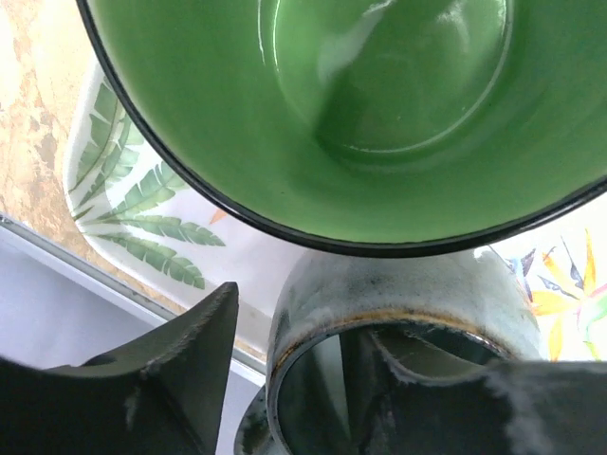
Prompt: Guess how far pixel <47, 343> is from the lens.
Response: Approximately 8.9 inches.

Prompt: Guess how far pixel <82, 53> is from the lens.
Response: Approximately 7.2 inches.

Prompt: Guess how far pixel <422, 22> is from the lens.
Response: Approximately 5.5 inches.

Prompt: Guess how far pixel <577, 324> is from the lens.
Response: Approximately 6.9 inches.

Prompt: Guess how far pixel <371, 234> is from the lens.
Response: Approximately 2.6 inches.

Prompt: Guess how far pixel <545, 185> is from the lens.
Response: Approximately 2.4 inches.

